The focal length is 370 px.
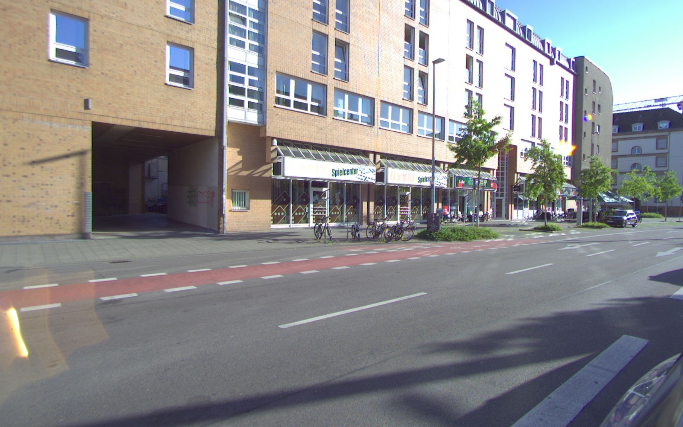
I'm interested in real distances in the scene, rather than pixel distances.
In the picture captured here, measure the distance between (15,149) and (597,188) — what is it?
39.2 meters

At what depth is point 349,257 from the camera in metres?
11.2

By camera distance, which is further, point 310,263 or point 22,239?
point 22,239

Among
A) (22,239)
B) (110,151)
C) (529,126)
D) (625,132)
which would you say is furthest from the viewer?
(625,132)

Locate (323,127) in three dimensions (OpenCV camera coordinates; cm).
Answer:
(-103, -467, 2100)

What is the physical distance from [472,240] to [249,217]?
1098cm

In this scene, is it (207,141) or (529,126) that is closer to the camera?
(207,141)

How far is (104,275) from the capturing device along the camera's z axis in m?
8.19

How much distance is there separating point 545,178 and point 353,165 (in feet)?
47.2

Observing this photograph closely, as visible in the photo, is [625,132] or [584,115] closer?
[584,115]

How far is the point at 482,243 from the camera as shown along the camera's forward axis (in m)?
16.4

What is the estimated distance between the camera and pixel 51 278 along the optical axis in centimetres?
777

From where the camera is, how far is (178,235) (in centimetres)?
1555

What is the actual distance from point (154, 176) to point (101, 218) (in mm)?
14509

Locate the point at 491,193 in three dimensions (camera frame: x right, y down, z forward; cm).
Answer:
(1398, -177, 3486)

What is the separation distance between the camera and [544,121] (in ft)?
132

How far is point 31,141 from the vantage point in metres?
12.9

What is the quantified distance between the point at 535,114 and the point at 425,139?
19.6 m

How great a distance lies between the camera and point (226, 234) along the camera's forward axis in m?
17.0

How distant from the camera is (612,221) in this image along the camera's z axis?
34.8m

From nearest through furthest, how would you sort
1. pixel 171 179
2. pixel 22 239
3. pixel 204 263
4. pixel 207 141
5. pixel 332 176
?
pixel 204 263, pixel 22 239, pixel 207 141, pixel 332 176, pixel 171 179

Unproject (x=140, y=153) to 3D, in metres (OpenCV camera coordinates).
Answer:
(-13.83, -3.97, 25.64)

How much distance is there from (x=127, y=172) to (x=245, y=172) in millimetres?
15785
